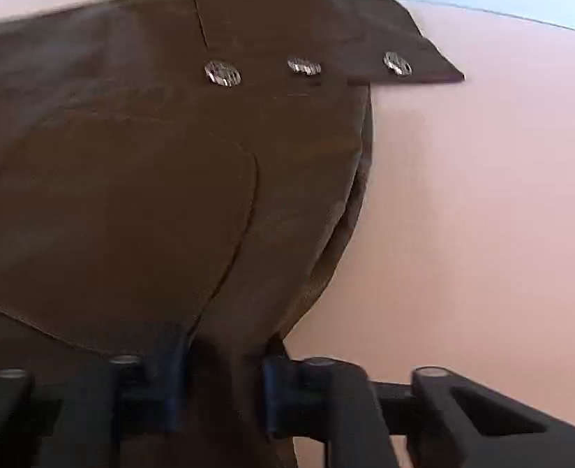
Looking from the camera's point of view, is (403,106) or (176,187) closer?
(176,187)

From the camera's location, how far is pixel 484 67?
0.356m

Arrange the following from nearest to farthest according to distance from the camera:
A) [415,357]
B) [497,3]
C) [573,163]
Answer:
[415,357]
[573,163]
[497,3]

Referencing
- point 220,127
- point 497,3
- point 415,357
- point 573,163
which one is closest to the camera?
point 415,357

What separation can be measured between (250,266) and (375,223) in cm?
8.6

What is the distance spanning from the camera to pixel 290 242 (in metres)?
0.179

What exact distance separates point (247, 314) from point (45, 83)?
0.191 meters

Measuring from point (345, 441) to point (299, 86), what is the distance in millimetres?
228

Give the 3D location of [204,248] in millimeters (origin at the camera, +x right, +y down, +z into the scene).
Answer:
(-28, 5, 177)

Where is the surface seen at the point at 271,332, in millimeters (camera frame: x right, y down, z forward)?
(-5, 30, 157)

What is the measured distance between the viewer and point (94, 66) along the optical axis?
0.278 meters

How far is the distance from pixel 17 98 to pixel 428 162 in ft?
0.736

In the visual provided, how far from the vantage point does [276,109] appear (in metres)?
0.247

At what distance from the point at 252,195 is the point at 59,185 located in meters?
0.080

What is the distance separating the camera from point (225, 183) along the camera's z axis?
199 mm

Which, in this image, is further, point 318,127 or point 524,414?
point 318,127

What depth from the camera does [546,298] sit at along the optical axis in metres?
0.210

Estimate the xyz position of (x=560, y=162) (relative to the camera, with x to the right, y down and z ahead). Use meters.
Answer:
(0.163, -0.040, 0.278)

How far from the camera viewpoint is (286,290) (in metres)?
0.166

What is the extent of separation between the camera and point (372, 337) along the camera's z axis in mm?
196

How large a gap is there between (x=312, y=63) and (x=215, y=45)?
0.060 m

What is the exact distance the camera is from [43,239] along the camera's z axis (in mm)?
177
